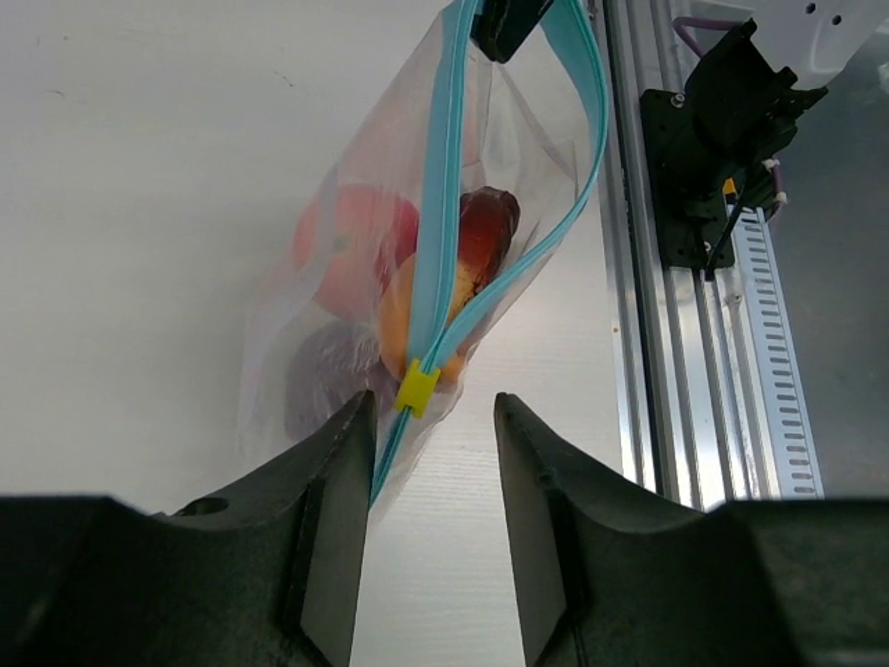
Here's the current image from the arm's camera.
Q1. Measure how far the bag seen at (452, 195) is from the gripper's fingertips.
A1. The fingertips are 5.7cm from the bag seen at (452, 195).

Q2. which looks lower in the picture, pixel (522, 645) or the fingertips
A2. In the picture, pixel (522, 645) appears lower than the fingertips.

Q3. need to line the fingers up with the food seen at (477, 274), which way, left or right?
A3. Confirmed: right.

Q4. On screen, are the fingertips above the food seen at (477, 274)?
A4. No.

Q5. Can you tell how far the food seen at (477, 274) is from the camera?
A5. Roughly 15.5cm from the viewpoint.

